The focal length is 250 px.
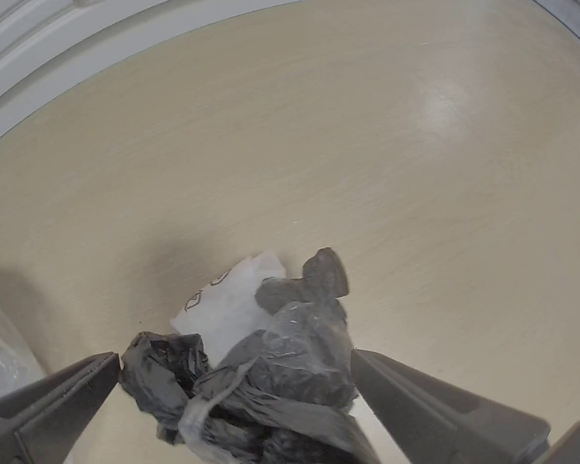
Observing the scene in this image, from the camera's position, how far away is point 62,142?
0.988 ft

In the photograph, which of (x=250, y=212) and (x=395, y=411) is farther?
(x=250, y=212)

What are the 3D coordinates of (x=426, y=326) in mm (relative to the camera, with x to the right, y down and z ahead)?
(130, 86, 223)

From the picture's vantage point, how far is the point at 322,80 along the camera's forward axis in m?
0.34

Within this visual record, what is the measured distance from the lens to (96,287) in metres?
0.22

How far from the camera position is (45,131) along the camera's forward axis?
315mm

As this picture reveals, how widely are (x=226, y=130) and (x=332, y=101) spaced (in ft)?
0.48

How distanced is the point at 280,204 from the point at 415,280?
0.503ft

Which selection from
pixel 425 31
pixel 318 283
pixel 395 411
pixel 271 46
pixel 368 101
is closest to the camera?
pixel 395 411

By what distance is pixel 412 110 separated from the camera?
0.33 metres

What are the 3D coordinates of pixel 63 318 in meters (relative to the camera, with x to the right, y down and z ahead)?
(-0.248, 0.102, 0.203)

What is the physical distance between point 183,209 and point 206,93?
19.6cm

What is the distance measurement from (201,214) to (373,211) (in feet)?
0.59

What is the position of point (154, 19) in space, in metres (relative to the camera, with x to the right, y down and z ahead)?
(-0.238, -0.417, 0.349)

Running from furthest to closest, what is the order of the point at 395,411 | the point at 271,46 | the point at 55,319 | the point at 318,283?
1. the point at 271,46
2. the point at 55,319
3. the point at 318,283
4. the point at 395,411

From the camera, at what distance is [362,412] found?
0.627 feet

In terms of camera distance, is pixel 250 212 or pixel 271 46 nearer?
pixel 250 212

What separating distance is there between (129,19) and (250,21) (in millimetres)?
242

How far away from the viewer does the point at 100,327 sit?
20.5cm

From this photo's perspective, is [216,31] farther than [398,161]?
Yes

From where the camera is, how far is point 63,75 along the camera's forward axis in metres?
0.33

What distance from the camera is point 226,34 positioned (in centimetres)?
40.0

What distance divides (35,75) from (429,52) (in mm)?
762
